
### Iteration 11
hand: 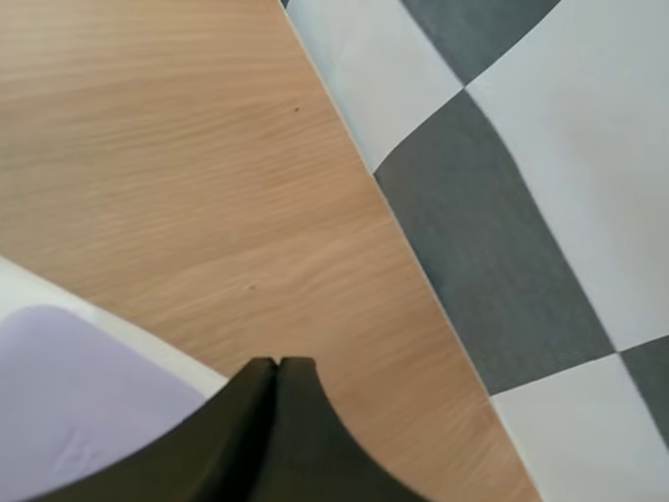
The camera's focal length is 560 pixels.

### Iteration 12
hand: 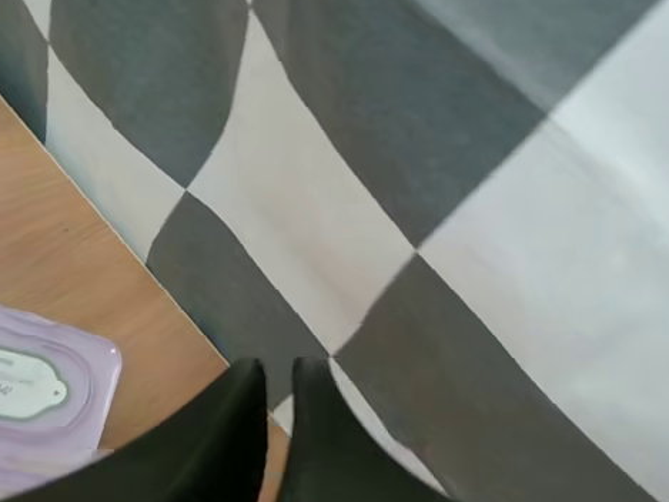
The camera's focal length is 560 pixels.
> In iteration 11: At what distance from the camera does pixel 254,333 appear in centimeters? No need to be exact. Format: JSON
{"estimate_cm": 28}
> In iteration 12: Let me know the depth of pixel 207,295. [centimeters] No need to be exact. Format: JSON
{"estimate_cm": 42}
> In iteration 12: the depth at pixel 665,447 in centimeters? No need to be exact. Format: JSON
{"estimate_cm": 21}
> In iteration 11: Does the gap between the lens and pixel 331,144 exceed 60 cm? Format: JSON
{"estimate": false}
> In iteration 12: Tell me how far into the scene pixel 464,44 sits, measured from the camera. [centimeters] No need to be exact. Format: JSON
{"estimate_cm": 21}
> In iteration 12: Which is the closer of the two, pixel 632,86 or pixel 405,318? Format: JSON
{"estimate": "pixel 632,86"}
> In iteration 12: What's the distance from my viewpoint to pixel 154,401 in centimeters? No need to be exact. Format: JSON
{"estimate_cm": 39}
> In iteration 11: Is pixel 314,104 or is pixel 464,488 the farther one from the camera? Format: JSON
{"estimate": "pixel 314,104"}
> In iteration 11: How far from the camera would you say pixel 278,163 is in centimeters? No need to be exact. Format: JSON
{"estimate_cm": 33}
